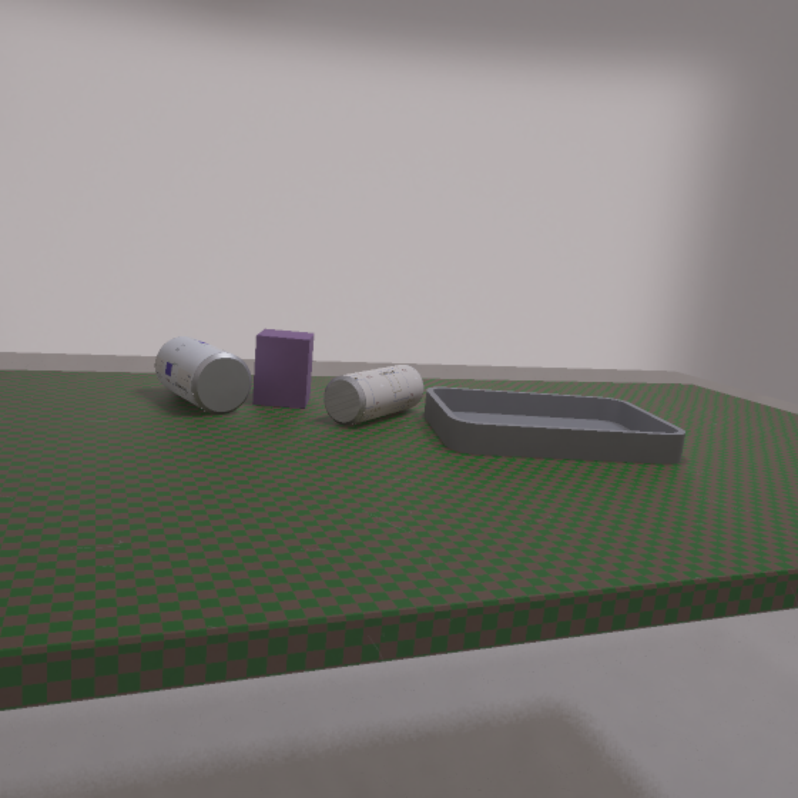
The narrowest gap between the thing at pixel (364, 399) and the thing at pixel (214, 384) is 8 cm.
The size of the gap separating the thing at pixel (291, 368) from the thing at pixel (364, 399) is 4 cm.
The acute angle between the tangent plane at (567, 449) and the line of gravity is 0°.
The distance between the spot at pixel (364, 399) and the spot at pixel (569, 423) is 26 cm.
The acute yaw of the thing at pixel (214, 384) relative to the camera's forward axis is 37°.
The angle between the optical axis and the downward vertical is 78°.
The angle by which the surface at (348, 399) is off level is 90°.
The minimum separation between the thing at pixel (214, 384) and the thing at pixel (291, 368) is 2 cm.
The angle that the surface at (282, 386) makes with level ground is 90°.
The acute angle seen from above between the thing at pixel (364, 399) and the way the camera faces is 29°.
